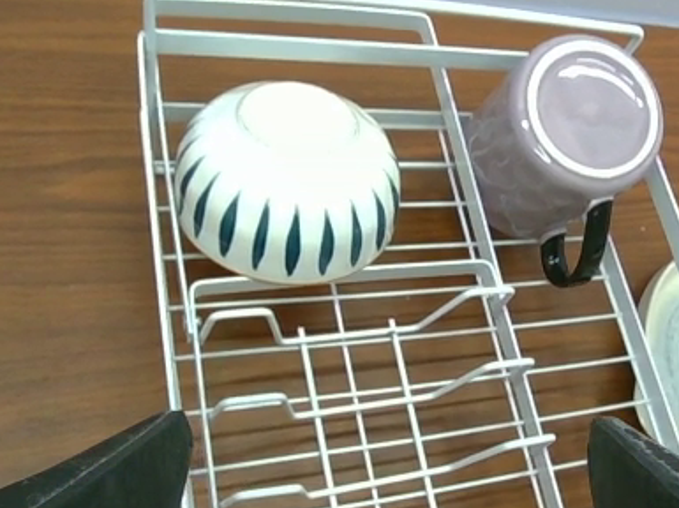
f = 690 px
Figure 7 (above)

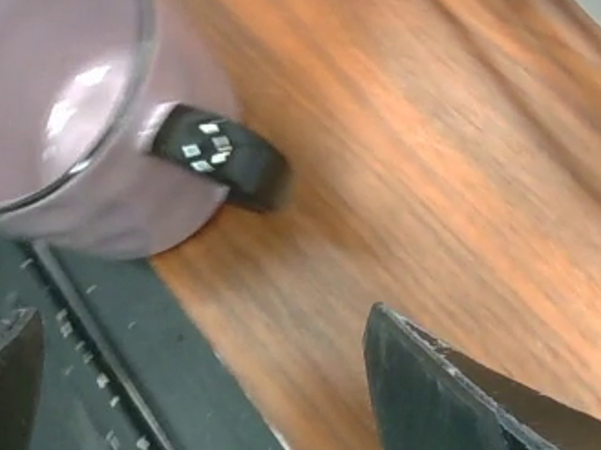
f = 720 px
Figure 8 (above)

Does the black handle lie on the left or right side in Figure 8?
left
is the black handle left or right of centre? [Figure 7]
right
